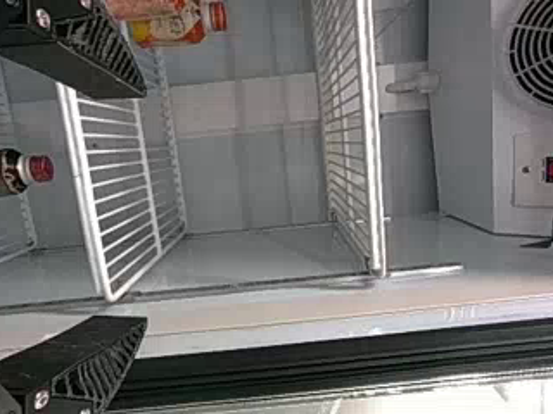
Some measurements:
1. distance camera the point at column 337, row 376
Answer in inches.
11.0 inches
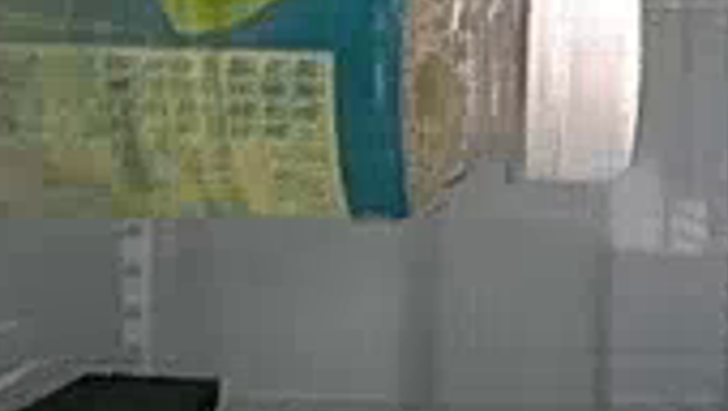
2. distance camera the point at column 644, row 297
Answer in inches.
16.4 inches
